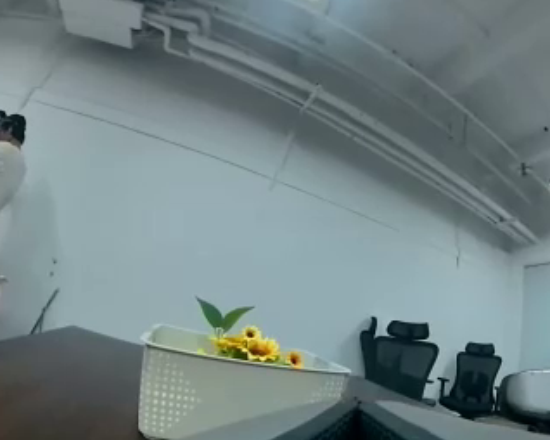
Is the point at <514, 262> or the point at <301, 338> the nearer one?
point at <301, 338>
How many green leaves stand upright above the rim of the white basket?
Two green leaves stand above the rim.
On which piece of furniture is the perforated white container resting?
On the dark table
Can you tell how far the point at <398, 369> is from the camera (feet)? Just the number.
5.0
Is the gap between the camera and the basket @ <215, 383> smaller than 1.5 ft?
yes
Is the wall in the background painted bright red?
No, the wall in the background is not bright red.
